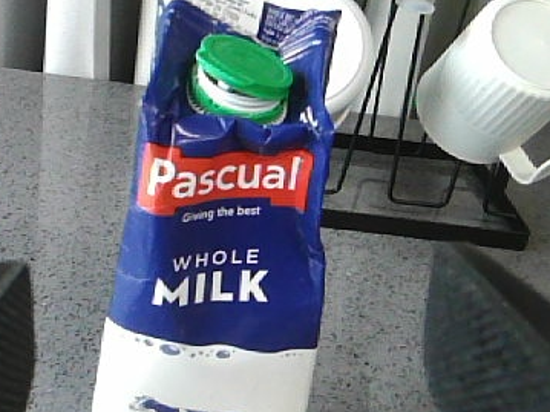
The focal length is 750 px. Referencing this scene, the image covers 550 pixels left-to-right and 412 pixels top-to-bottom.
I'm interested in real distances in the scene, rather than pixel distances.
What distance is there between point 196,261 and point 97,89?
46.2 cm

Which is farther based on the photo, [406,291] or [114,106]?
[114,106]

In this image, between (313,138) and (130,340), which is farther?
(130,340)

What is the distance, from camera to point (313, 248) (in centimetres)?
23.5

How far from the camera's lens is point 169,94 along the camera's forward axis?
212mm

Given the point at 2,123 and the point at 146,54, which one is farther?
the point at 146,54

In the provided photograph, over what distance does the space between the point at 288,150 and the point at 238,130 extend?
16 mm

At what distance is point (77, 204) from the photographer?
49.3 cm

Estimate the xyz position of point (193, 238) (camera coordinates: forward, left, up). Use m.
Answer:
(0.223, 0.024, -0.009)

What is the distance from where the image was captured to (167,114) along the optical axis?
21.0 centimetres

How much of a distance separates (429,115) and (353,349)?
17.7cm

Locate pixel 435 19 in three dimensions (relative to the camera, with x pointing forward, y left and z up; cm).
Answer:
(62.1, -13.4, 15.5)

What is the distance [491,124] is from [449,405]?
38.3cm

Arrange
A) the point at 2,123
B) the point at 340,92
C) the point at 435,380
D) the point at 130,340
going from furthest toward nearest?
1. the point at 2,123
2. the point at 340,92
3. the point at 130,340
4. the point at 435,380

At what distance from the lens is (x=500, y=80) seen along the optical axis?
17.30 inches

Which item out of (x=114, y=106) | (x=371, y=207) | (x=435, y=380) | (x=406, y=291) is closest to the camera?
(x=435, y=380)

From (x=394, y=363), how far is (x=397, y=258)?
100mm

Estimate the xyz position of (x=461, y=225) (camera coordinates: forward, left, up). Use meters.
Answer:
(0.521, -0.126, -0.013)

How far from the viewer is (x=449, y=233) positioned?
1.715ft

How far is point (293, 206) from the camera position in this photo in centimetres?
22.9

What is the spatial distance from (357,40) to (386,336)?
0.165m

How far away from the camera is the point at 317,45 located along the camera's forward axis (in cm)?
23.9

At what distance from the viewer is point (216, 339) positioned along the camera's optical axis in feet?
0.781
